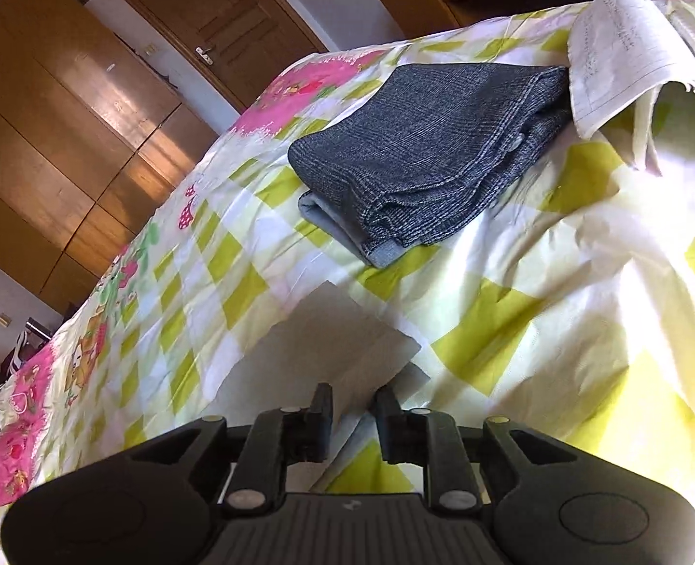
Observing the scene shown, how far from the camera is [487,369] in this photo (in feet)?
0.533

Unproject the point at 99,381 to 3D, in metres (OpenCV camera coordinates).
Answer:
(-0.454, 0.171, 0.527)

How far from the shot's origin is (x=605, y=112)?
0.142 m

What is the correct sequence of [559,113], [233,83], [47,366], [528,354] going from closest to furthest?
[528,354], [559,113], [47,366], [233,83]

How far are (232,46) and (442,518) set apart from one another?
311.1cm

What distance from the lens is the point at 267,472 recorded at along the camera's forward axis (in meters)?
0.062

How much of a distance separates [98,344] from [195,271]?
1.381 ft

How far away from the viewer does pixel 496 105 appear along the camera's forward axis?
0.766 feet

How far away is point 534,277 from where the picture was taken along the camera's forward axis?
0.172 metres

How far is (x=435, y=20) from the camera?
106.9 cm

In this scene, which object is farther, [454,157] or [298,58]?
[298,58]

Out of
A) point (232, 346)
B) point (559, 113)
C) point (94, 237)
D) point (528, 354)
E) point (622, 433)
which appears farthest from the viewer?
point (94, 237)

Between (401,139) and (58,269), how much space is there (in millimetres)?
2592

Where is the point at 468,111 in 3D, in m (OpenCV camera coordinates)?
(0.102, -0.148, 0.272)

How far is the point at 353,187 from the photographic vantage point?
0.236 meters

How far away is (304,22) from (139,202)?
6.519ft

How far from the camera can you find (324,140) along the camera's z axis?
333 millimetres

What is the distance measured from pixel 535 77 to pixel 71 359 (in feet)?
3.823

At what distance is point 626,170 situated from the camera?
141mm

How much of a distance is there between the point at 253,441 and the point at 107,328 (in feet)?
2.566

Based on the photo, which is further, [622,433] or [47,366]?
[47,366]

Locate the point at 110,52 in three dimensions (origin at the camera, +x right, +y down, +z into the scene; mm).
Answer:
(-1463, -1471, 1539)

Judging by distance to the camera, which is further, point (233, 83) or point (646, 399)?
point (233, 83)
